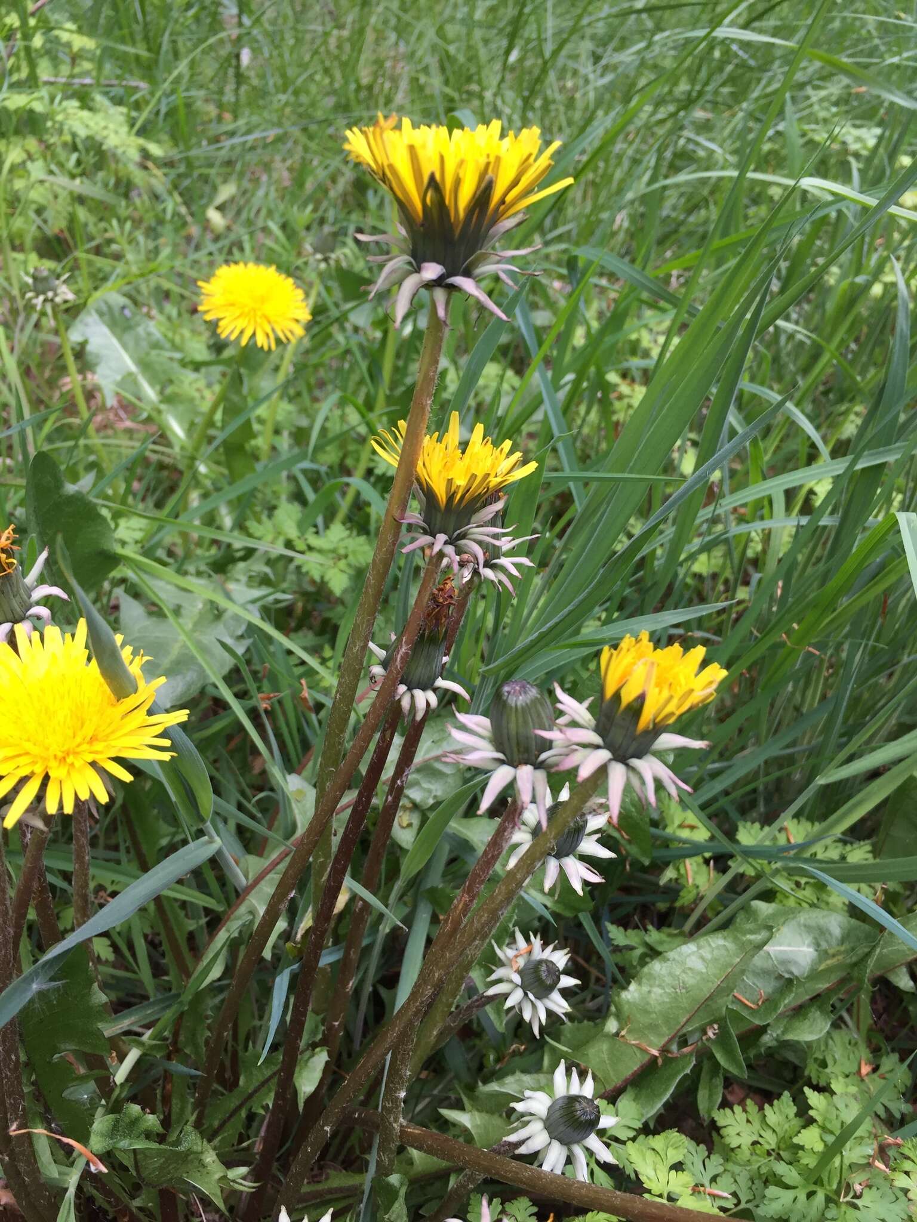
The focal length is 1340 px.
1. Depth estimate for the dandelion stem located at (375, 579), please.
0.224 metres
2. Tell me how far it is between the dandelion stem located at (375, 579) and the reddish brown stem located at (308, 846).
0.052 metres
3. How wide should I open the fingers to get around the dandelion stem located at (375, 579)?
0.003 metres
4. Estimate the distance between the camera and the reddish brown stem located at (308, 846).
0.242 metres
